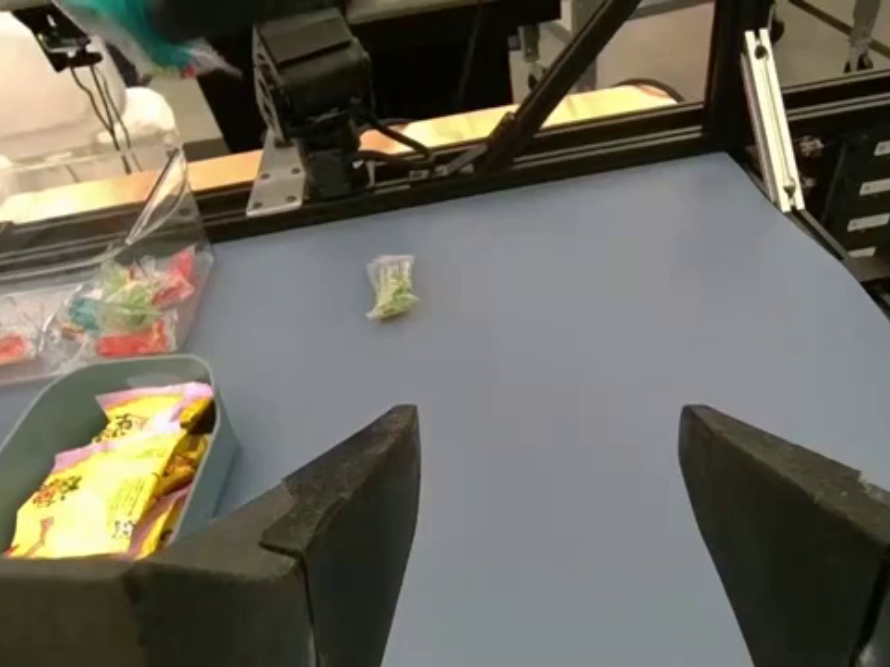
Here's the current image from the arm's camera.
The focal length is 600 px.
### Does the teal container near (60, 423) lie left or right of the jaws?
left

